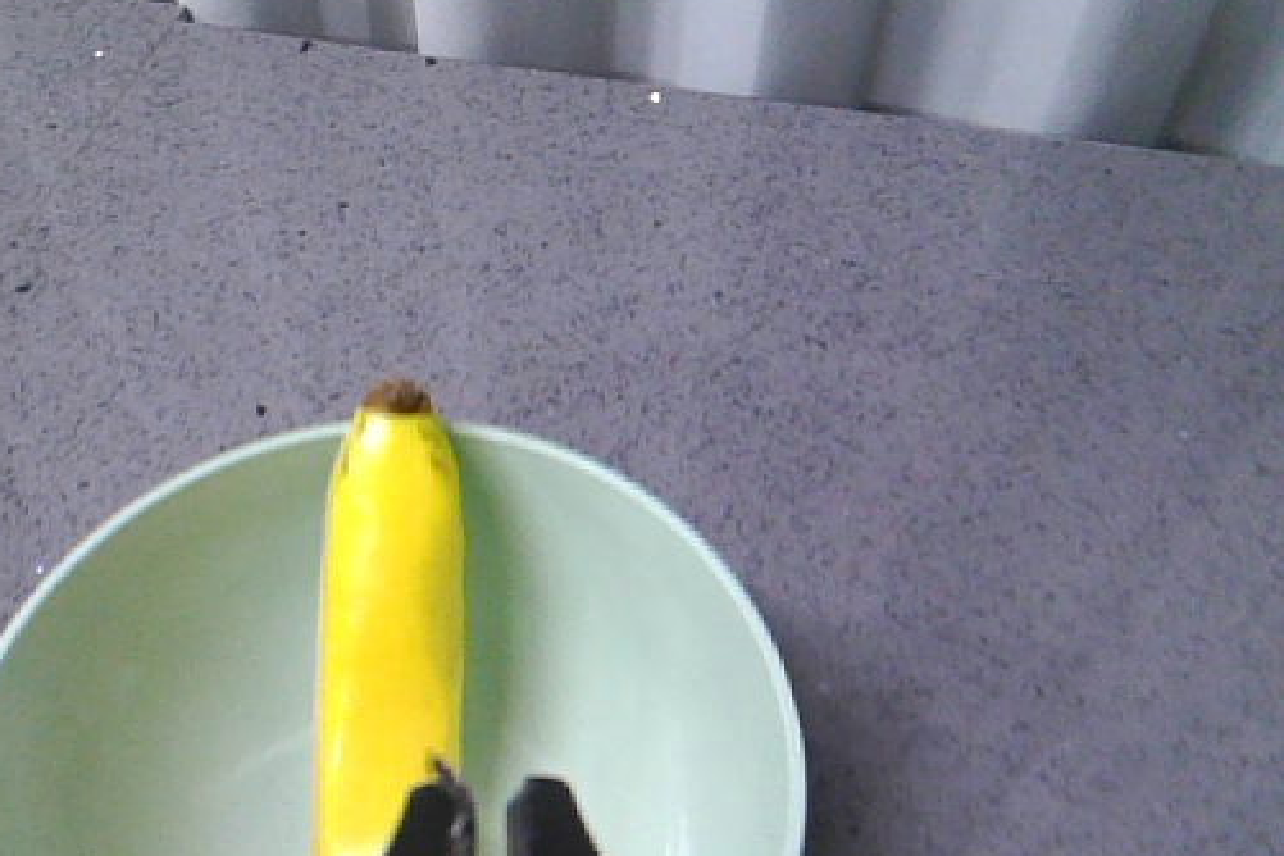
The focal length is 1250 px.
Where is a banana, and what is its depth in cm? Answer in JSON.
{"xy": [395, 536], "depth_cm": 32.0}
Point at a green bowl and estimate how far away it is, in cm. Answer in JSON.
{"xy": [126, 788], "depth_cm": 33.7}
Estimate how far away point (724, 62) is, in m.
0.567
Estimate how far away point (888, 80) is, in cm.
57.2
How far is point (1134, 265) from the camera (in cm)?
50.0
